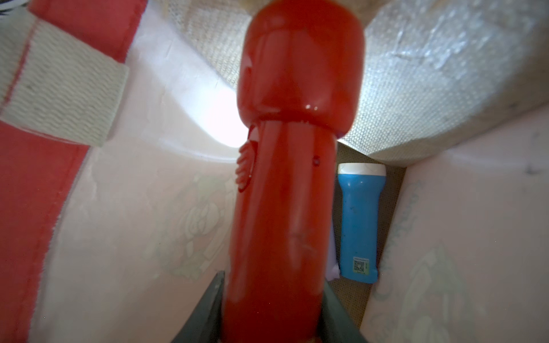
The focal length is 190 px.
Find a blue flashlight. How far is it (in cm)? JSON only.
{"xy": [359, 226], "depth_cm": 20.1}
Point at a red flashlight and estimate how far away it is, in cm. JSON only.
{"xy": [285, 178], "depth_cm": 5.9}
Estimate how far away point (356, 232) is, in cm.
20.1
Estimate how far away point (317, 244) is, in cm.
6.3
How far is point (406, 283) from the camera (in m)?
0.153
